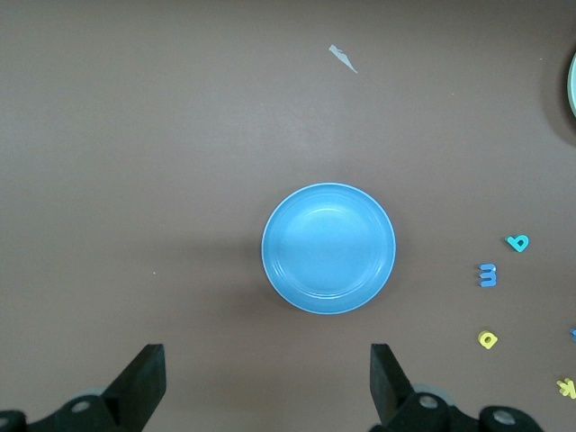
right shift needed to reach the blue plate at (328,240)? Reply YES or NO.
YES
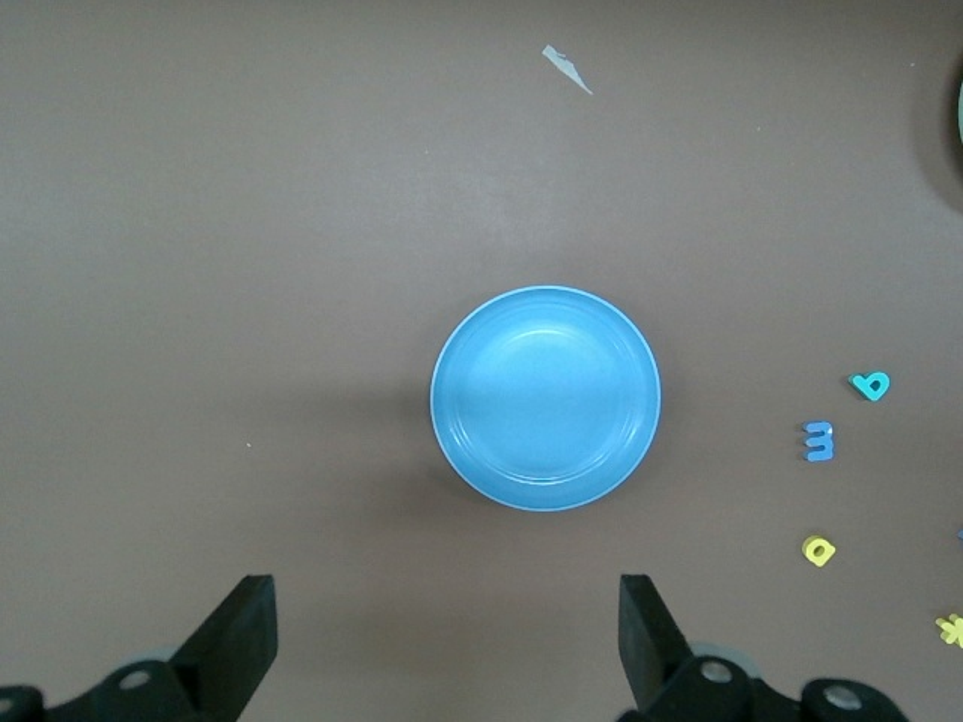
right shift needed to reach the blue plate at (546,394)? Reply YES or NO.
YES
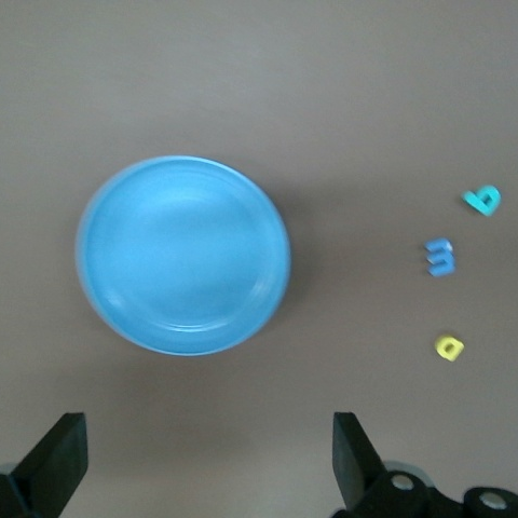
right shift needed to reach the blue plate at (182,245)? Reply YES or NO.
NO
